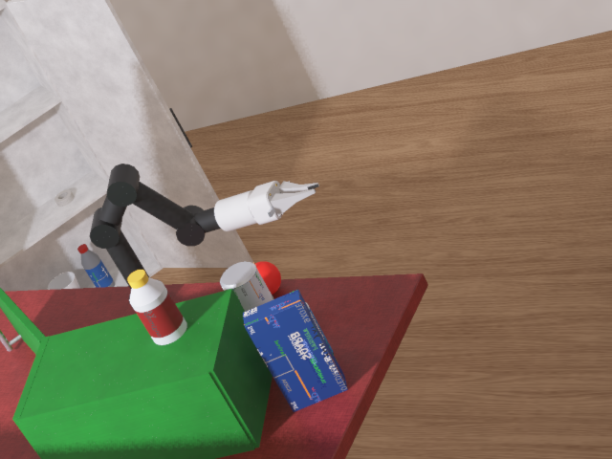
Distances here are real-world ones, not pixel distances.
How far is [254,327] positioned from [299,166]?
247.3cm

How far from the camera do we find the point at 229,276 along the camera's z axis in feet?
8.36

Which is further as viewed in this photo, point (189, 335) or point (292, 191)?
point (292, 191)

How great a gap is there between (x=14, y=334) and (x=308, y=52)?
222.1 cm

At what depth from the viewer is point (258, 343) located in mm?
2322

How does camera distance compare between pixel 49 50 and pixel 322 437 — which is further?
pixel 49 50

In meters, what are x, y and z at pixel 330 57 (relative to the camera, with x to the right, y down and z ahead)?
(0.079, -0.553, 4.921)

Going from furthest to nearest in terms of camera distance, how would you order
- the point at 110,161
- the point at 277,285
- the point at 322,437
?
the point at 110,161 > the point at 277,285 > the point at 322,437

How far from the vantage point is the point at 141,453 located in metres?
2.40

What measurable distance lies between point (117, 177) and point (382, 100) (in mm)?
2331

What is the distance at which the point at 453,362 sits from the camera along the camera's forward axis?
3.74 m

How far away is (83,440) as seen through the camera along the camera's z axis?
239.9 centimetres

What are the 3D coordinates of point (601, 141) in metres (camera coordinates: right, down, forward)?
(0.815, -0.244, 4.211)

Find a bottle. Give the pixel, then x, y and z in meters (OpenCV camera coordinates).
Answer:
[156, 308], at (-0.229, 0.121, 2.343)

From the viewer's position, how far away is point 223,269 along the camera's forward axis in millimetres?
4477

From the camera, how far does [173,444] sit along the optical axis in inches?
93.76

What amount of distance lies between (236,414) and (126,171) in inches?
20.97

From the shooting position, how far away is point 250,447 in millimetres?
2366
